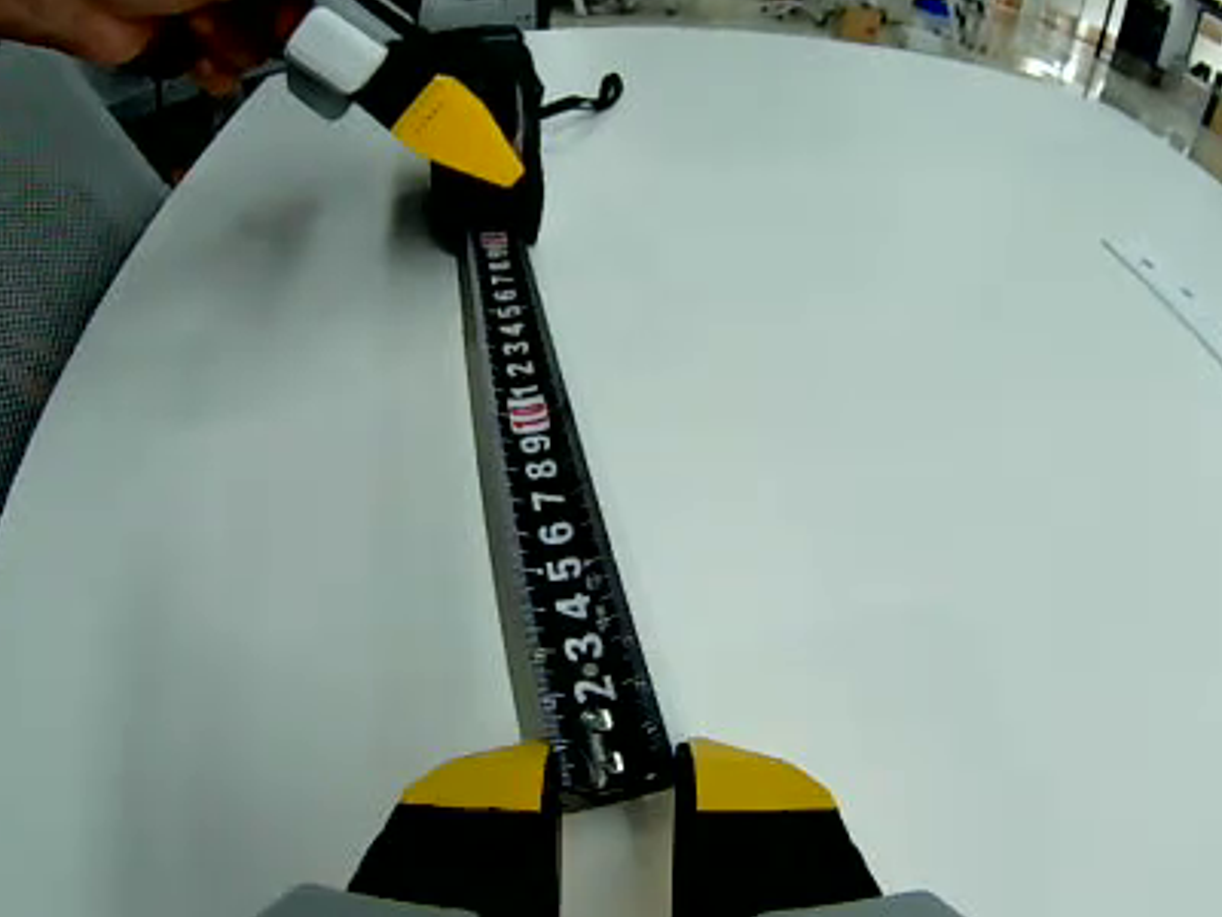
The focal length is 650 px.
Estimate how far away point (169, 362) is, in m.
0.209
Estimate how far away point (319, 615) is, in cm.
14.6
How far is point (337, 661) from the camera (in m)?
0.138
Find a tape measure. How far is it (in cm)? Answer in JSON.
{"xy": [566, 615], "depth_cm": 13.7}
